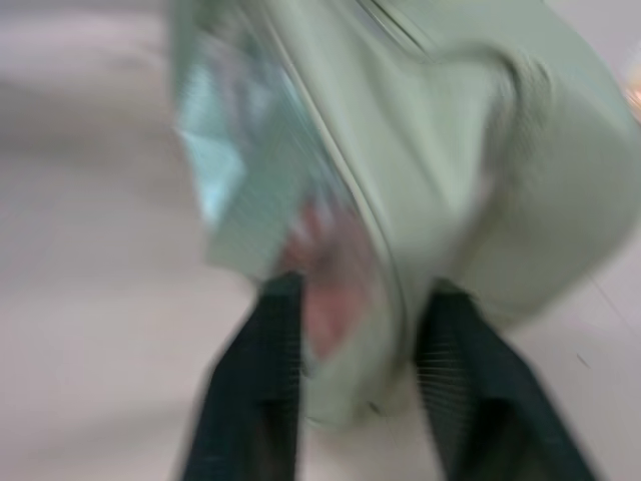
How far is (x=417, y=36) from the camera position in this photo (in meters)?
0.089

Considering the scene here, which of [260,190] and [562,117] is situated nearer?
[562,117]

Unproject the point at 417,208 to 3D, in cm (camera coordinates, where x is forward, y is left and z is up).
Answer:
(7.6, -1.9, 0.6)

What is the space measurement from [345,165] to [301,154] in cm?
2.0

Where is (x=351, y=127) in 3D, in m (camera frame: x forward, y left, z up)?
(0.083, -0.007, 0.023)

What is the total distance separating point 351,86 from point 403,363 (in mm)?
61

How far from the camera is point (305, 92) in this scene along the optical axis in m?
0.087

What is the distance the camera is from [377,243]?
0.074 metres

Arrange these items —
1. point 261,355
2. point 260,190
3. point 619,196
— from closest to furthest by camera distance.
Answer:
point 261,355, point 619,196, point 260,190

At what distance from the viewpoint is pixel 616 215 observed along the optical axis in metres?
0.094

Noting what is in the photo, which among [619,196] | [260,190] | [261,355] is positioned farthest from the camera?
[260,190]

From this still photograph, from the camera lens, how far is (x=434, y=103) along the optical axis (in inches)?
3.29

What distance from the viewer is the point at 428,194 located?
0.077 m

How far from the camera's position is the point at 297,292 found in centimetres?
7.8

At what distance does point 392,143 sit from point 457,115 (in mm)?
15

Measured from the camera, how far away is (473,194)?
3.22 inches

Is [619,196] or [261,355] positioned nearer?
[261,355]

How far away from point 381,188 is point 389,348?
0.032 metres

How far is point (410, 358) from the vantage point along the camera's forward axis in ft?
0.275

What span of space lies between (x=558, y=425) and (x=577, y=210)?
5.4 cm

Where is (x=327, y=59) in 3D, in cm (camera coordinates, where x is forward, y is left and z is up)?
(9.0, -0.3, 4.1)
